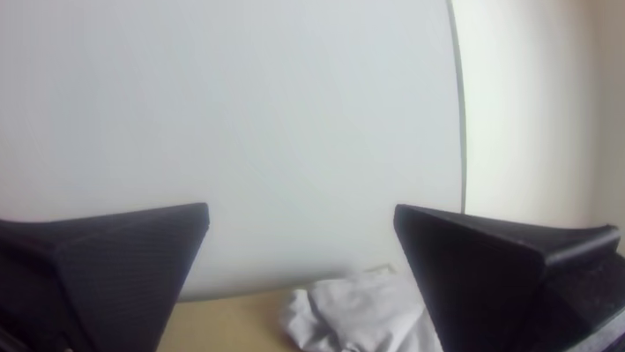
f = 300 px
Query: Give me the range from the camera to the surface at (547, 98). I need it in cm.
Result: Roughly 80.3 centimetres.
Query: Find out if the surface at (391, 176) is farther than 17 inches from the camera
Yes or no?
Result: Yes.
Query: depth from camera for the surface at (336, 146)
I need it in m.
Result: The camera is 0.678 metres from the surface at (336, 146).
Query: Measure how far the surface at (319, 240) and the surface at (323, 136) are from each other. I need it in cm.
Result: I get 25.4 centimetres.
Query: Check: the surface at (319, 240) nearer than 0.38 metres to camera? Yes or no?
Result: No.
